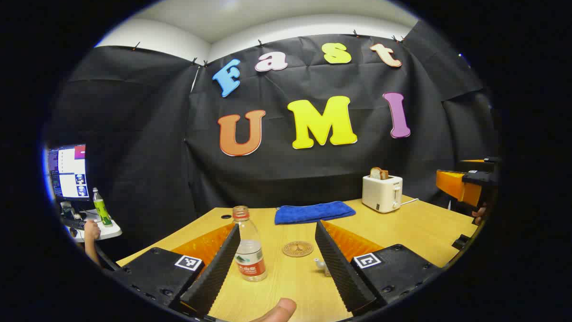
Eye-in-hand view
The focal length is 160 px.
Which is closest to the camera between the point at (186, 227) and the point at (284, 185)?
The point at (186, 227)
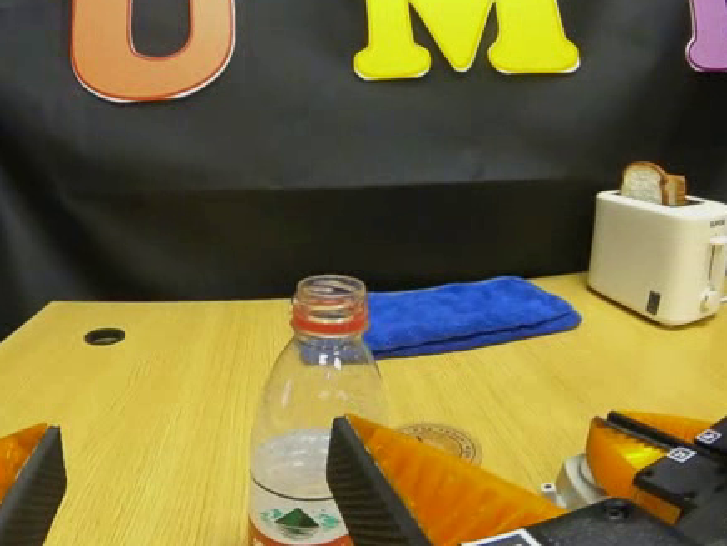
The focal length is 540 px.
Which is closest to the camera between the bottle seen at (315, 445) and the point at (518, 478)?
The bottle seen at (315, 445)
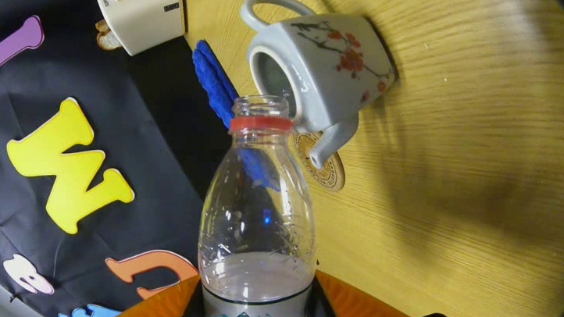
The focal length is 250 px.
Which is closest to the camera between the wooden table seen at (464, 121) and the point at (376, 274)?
The wooden table seen at (464, 121)
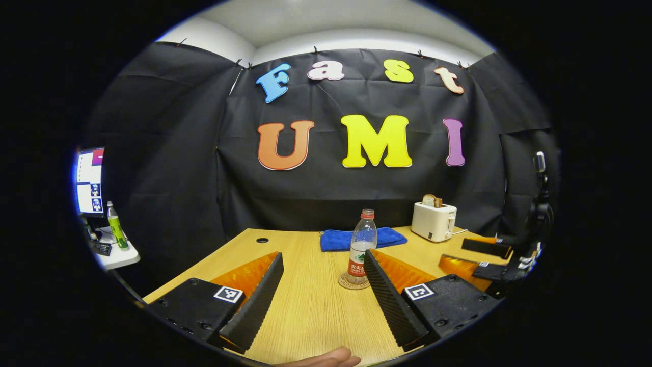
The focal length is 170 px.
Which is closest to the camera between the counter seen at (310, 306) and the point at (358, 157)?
The counter seen at (310, 306)
